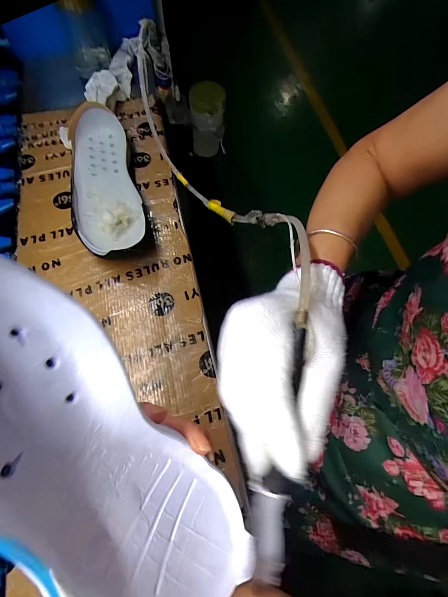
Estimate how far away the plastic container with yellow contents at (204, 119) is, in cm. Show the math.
Endpoints: (206, 80), (206, 157)
Physical span ≈ 16.8 cm
Span in the image = 157 − 80 = 77 px
Focal length ≈ 310 px
Distance from the camera = focal length × physical span ÷ span in the image = 310 × 16.8 ÷ 77 = 67.6 cm
